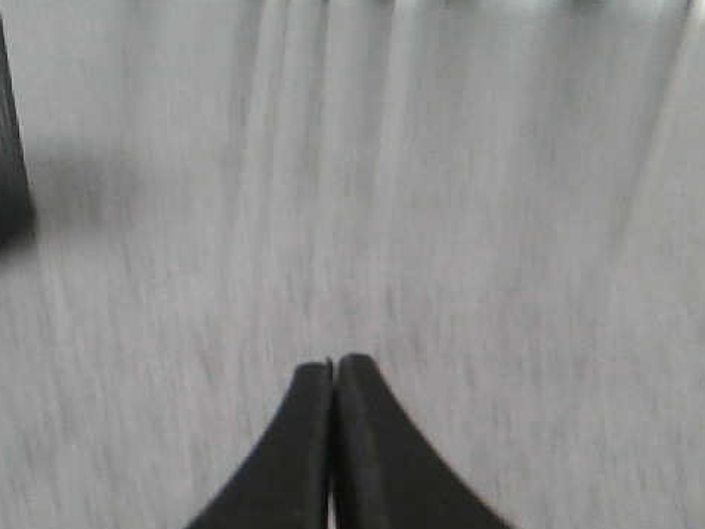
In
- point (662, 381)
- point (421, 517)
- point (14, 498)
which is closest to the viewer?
point (421, 517)

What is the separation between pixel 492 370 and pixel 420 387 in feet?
0.085

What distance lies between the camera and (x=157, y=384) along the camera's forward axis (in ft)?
0.712

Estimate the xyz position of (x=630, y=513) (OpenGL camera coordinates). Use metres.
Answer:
(0.071, -0.063, -0.193)

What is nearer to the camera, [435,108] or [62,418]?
[62,418]

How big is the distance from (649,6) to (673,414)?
572mm

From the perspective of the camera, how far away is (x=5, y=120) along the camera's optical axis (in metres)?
0.253

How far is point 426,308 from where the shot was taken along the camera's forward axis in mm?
258

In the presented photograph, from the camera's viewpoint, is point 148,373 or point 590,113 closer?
point 148,373

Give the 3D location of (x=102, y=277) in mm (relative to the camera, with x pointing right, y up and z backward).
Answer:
(-90, -4, -259)

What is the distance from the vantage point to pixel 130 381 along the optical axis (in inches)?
8.56

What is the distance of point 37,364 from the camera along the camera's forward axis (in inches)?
8.68

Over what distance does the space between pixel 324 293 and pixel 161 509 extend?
99 millimetres

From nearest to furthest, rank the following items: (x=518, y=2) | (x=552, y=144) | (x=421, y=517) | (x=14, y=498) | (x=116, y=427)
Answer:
1. (x=421, y=517)
2. (x=14, y=498)
3. (x=116, y=427)
4. (x=552, y=144)
5. (x=518, y=2)

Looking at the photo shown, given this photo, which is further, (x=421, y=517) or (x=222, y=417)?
(x=222, y=417)

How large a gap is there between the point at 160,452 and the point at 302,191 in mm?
154

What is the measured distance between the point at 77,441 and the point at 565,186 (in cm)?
24.5

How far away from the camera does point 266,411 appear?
21.2 cm

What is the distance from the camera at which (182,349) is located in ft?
0.757

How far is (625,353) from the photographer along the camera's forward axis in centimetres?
24.6

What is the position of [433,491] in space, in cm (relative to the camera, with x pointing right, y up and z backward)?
(0.8, -2.4, -7.8)

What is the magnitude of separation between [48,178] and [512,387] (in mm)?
217

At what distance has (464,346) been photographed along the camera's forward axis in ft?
0.797
